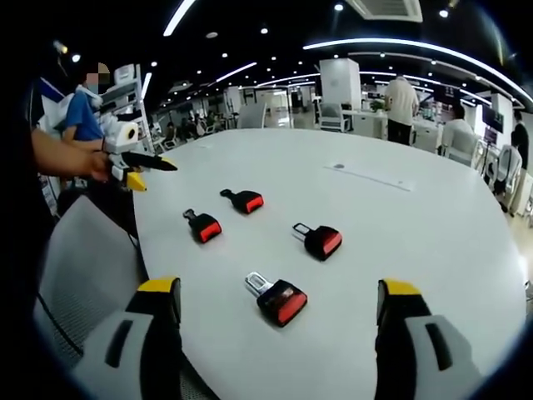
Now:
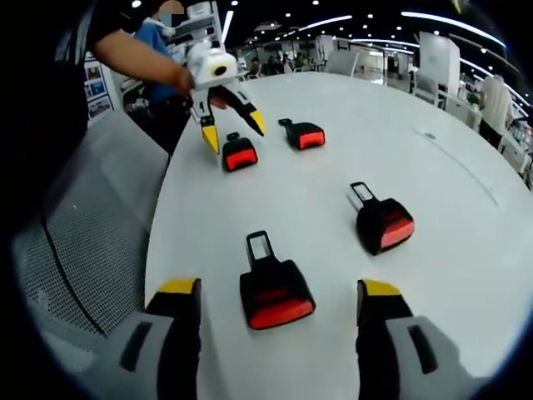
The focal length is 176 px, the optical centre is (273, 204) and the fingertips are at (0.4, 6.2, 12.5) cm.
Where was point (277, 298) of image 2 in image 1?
[285, 297]
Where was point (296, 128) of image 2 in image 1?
[239, 198]
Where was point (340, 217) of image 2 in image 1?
[293, 248]
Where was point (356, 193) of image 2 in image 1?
[298, 231]
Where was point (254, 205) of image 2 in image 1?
[235, 260]
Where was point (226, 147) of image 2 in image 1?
[192, 224]
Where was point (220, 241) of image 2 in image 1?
[224, 290]
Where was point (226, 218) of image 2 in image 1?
[220, 275]
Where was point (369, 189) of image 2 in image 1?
[305, 225]
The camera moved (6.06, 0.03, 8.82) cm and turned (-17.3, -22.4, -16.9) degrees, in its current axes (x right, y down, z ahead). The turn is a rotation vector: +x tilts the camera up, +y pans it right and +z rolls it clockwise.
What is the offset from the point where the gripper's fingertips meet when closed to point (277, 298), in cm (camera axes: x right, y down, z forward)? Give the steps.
Match in image 1: (285, 297)
Lens distortion: too large to triangulate
Estimated depth ≈ 10.8 cm
Right of the camera ≈ 0.3 cm
Down from the camera ≈ 6.4 cm
From the fingertips = (right, down, depth) − fingertips = (0.3, 6.4, 10.8) − (0.4, 6.2, 12.5) = (-0.1, 0.2, -1.7) cm
Would the fingertips close on that exact spot? yes
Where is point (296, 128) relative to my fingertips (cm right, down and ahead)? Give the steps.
Match in image 1: (239, 198)
Lens distortion: small
Corrected for the turn = (239, 198) rotated by (17.3, 22.4, 16.9) degrees = (320, 143)
Parallax in x = 320 − 296 = 24 px
Pixels from centre = 320 − 273 = 47 px
Depth = (focal length × move right − pixels from centre × move ahead) ÷ parallax = (176 × 6.06 − 47 × 8.82) ÷ 24 = (1066.56 − 414.54) ÷ 24 = 652.02 ÷ 24 = 27.2 cm
Right of the camera ≈ 3.8 cm
Down from the camera ≈ -12.6 cm
From the fingertips = (right, down, depth) − fingertips = (3.8, -12.6, 27.2) − (0.4, 6.2, 12.5) = (3.4, -18.8, 14.7) cm
Would the fingertips close on that exact spot? no
